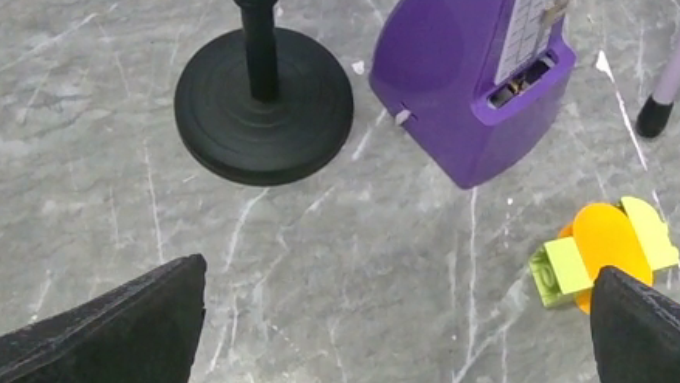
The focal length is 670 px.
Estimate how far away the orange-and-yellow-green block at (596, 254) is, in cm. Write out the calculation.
Real size ≈ 8.4 cm
Edge pixels: (535, 281), (664, 225)
Size in pixels = √((664 − 535)² + (281 − 225)²) = 141 px
Distance from the camera = focal length × real size / size in pixels = 670 × 8.4 / 141 = 39.9 cm
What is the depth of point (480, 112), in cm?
37.5
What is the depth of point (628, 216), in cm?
40.1
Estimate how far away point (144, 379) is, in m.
0.117
